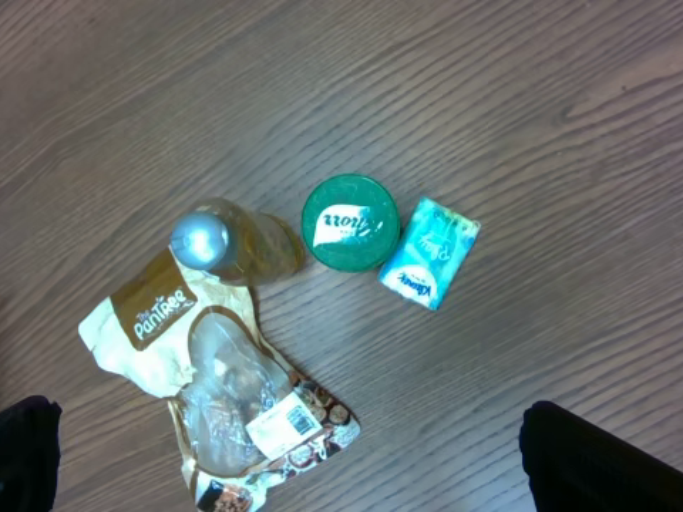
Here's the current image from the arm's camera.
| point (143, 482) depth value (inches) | 16.0 |
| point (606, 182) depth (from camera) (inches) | 14.6 |
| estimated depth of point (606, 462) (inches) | 2.9 |
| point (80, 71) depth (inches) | 16.4 |
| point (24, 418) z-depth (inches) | 3.1 |
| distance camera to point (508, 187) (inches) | 14.9 |
